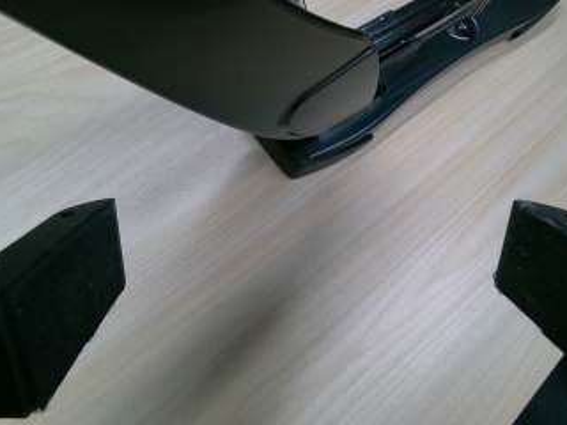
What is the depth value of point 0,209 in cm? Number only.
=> 16.2
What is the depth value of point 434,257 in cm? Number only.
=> 18.9
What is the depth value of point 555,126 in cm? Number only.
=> 23.0
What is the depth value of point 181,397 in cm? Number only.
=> 15.1
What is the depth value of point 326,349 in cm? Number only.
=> 16.6
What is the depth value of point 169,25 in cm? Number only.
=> 6.2
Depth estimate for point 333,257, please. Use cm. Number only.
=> 18.0
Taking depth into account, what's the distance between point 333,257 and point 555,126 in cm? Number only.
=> 16.6
